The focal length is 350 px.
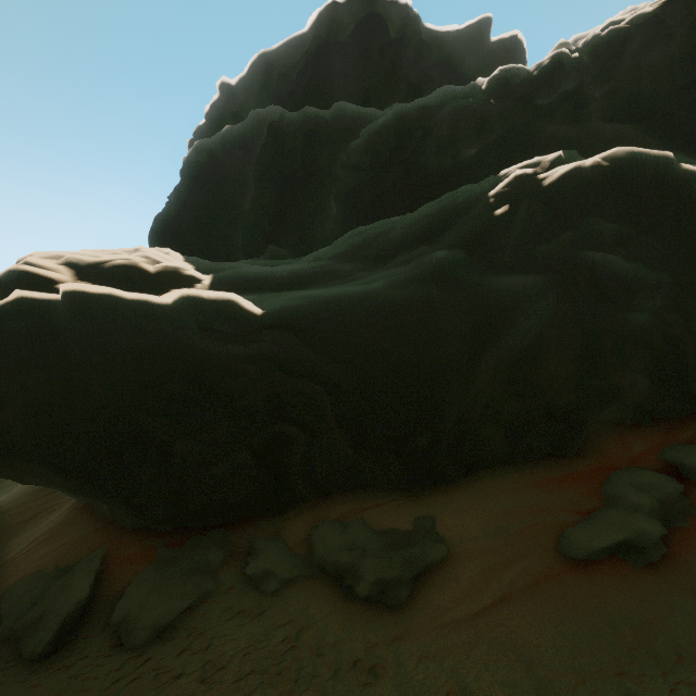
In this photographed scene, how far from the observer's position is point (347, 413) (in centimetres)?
986

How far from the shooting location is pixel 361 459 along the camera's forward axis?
10.4 meters

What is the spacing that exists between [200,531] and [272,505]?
2.26m

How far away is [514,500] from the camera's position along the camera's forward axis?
28.8 feet

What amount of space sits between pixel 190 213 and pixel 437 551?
94.2ft

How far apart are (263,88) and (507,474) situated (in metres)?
50.1

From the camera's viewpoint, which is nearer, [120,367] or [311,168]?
[120,367]

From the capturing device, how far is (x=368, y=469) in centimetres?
1053

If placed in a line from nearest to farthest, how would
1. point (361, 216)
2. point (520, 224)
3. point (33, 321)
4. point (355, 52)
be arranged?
point (33, 321), point (520, 224), point (361, 216), point (355, 52)

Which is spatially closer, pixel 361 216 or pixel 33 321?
pixel 33 321

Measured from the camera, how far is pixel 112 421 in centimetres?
964

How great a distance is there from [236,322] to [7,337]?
20.8ft

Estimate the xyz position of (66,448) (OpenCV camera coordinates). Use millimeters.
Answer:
(-7769, 2780, 9617)

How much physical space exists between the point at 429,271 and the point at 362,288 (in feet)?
6.29

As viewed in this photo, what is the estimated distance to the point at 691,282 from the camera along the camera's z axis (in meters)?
9.09

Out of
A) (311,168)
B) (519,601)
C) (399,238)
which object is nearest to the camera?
(519,601)

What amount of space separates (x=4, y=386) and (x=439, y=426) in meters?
11.4

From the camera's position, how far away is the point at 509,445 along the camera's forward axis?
9922mm

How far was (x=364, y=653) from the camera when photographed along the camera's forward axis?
6.88m

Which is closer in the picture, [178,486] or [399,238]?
[178,486]

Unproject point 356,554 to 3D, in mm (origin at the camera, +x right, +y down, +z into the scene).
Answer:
(204, 5149, 8695)

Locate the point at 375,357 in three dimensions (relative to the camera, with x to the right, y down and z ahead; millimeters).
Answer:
(702, 234, 8805)

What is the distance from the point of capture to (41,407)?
9.32 m
